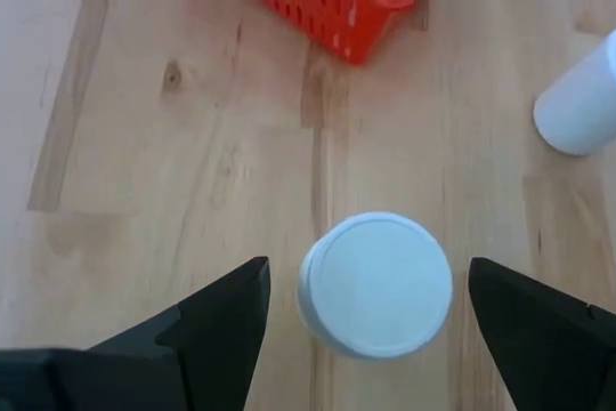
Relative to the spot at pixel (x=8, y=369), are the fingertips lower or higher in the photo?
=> In the photo, the fingertips appear higher than the spot at pixel (x=8, y=369).
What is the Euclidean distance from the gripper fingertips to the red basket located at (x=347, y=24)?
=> Close to 10.7cm.
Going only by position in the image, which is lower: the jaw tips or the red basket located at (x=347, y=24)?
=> The jaw tips are lower in the image.
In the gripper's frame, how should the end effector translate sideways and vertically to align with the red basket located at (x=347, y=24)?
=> Move the gripper 0.7cm left and 7.5cm up.
